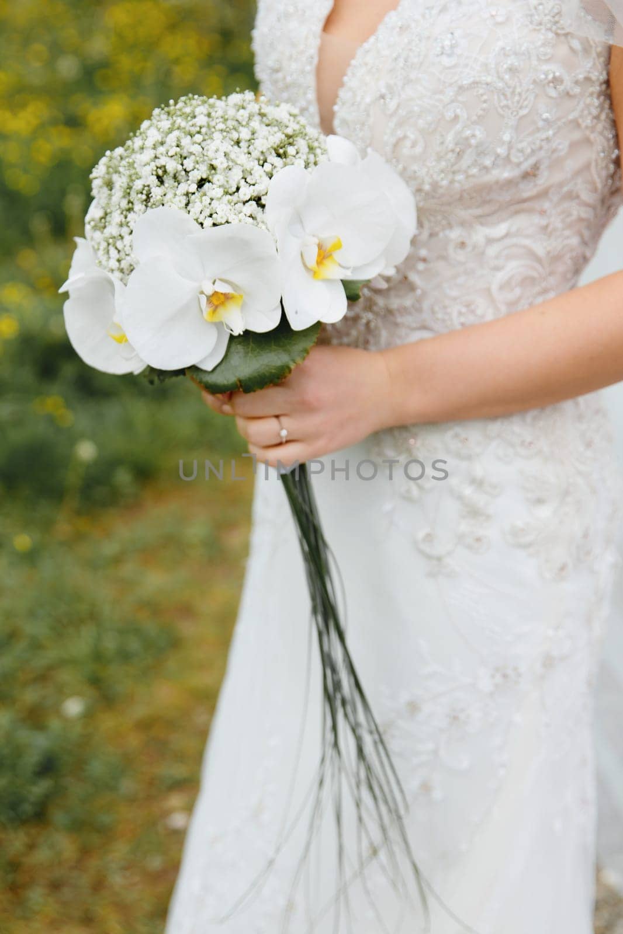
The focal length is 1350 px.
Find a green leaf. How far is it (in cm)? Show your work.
Position in the image: (257, 359)
Edges: (199, 384), (319, 331)
Size in pixels = sqrt((319 - 199)**2 + (384 - 331)**2) = 131 px
Physical size ~ 7.9 cm
Depth = focal length * physical size / size in pixels = 1350 * 7.9 / 131 = 81.4 cm
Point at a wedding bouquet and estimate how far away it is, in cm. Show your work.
Position in the image: (246, 316)
Edges: (196, 97), (420, 887)
Size in pixels = sqrt((420 - 196)**2 + (887 - 97)**2) = 821 px
Physical size ~ 49.2 cm
Depth = focal length * physical size / size in pixels = 1350 * 49.2 / 821 = 80.9 cm
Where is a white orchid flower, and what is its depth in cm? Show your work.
Position in the image: (337, 229)
Edges: (292, 326), (378, 156)
Size in pixels = sqrt((378 - 292)**2 + (326 - 156)**2) = 191 px
Physical size ~ 11.4 cm
Depth = focal length * physical size / size in pixels = 1350 * 11.4 / 191 = 80.6 cm
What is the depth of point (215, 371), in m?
0.82
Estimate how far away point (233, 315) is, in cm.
79.9
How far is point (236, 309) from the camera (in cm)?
79.9
